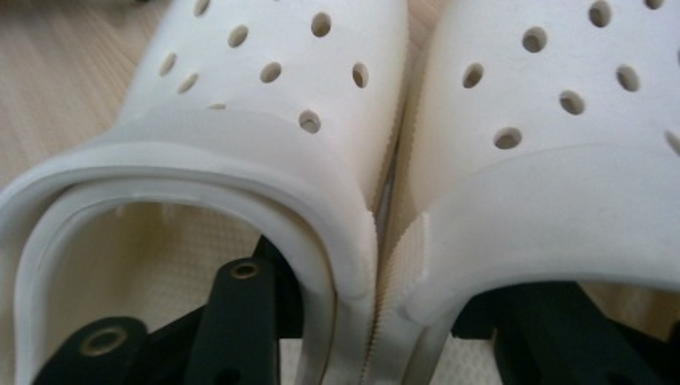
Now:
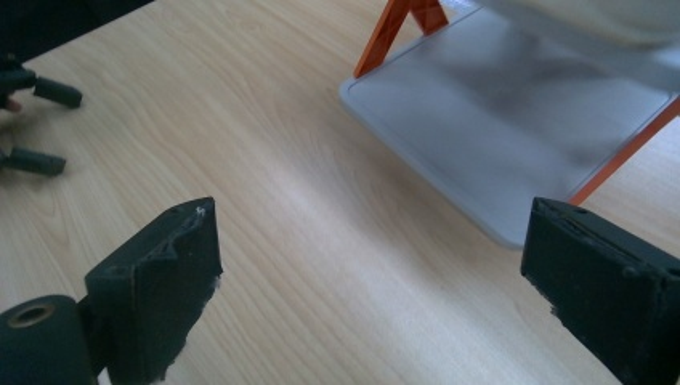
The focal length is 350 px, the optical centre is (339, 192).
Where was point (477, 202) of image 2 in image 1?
out of view
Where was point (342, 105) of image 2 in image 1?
out of view
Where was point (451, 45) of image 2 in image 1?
out of view
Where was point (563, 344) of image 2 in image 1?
out of view
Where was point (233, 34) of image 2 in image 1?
out of view
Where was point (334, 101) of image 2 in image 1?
out of view
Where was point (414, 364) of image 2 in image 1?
out of view
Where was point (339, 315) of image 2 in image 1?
out of view
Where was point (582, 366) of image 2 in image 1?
out of view
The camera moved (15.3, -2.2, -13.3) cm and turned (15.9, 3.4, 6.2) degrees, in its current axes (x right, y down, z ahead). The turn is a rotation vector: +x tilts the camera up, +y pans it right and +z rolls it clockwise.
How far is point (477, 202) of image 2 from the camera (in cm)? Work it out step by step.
Same point in image 1: out of view, so can't triangulate
Estimated depth ≈ 29.5 cm
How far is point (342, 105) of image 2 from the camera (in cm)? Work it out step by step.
Same point in image 1: out of view, so can't triangulate
Estimated depth ≈ 36.8 cm
